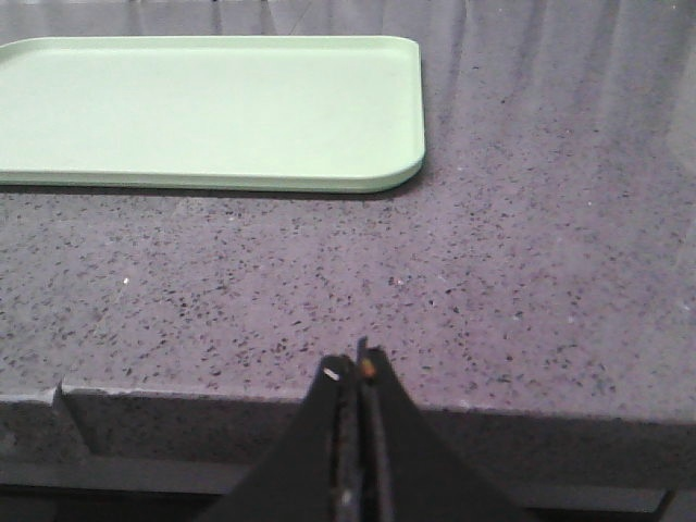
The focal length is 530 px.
Question: How far must the arm move sideways so the gripper is aligned with the tray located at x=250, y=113?
(A) right: 7.0 cm
(B) left: 7.0 cm
Answer: B

Question: Distance from the jaw tips to the tray along the approach axis?
(A) 14.5 cm
(B) 28.0 cm
Answer: B

Question: To point directly at the tray, which way does the arm need to shift in the wrist camera view, upward or downward?
(A) up
(B) down
Answer: A

